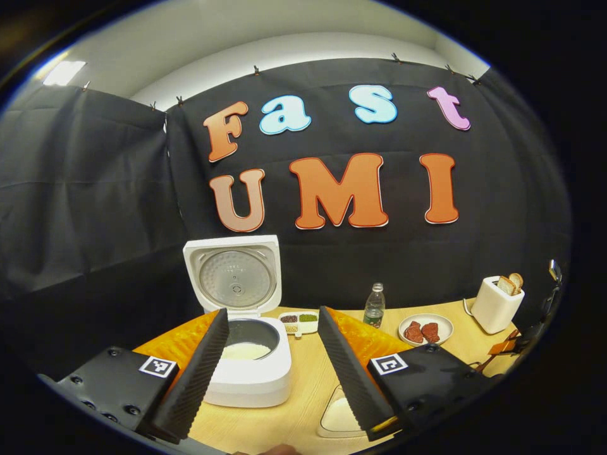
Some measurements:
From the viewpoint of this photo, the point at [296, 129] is 76.4cm away.
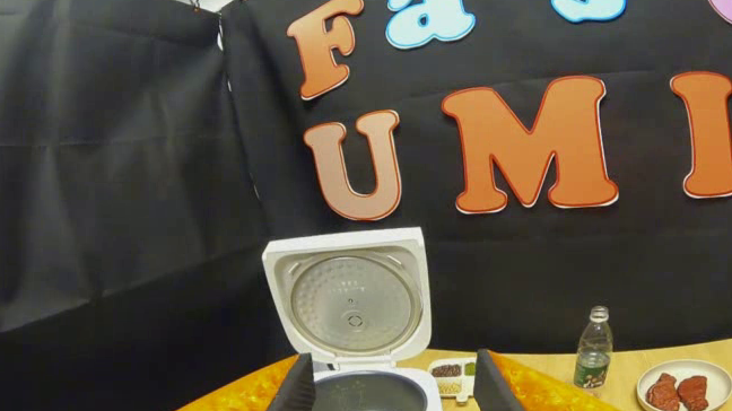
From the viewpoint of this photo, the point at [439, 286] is 88.7cm away.
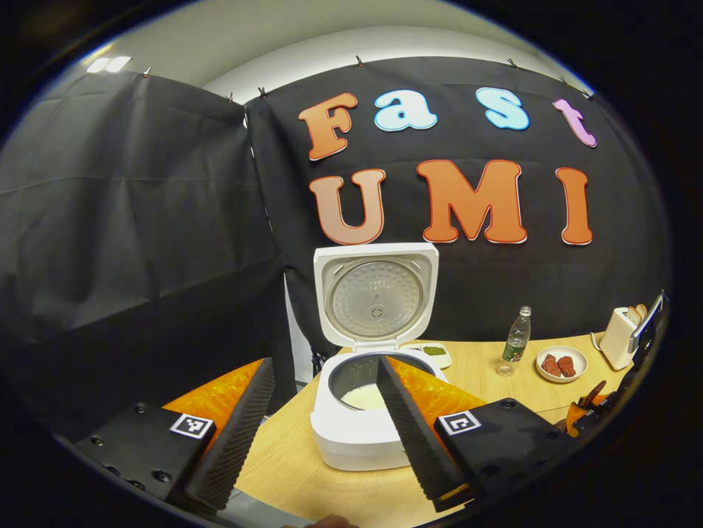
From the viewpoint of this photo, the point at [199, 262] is 65.4cm away.
